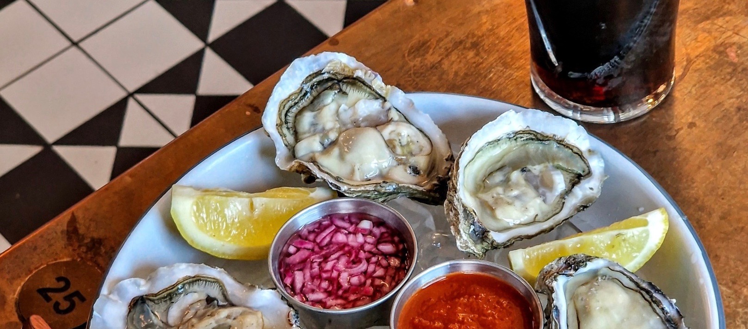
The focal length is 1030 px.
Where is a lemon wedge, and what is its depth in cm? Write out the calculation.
Position in the image: (237, 217)
Edge pixels: (177, 224), (334, 196)
Span in the image = sqrt((334 - 177)**2 + (224 - 196)**2) = 159 px
Physical span ~ 7.1 cm
Depth = focal length * physical span / span in the image = 1030 * 7.1 / 159 = 46.0 cm
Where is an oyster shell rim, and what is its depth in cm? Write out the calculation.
Position in the image: (392, 96)
Edge pixels: (274, 87), (446, 182)
Span in the image = sqrt((446 - 274)**2 + (182 - 87)**2) = 196 px
Physical span ~ 8.9 cm
Depth = focal length * physical span / span in the image = 1030 * 8.9 / 196 = 46.8 cm
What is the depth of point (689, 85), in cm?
49.1
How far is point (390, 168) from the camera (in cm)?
46.7
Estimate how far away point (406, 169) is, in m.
0.467
